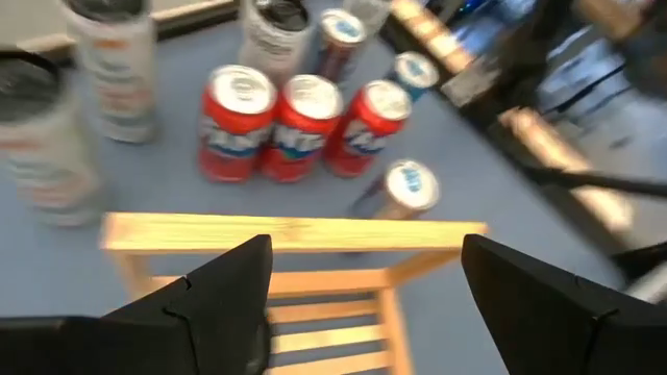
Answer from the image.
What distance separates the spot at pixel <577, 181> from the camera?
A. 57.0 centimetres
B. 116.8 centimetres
A. 57.0 centimetres
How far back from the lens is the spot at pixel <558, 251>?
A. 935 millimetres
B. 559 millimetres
B. 559 millimetres
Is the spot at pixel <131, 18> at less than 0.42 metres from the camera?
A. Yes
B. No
A. Yes
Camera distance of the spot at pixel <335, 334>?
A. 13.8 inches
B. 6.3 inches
A. 13.8 inches
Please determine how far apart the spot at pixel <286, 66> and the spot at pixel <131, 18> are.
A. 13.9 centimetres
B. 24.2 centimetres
A. 13.9 centimetres
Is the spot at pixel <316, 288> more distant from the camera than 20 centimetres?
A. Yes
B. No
A. Yes
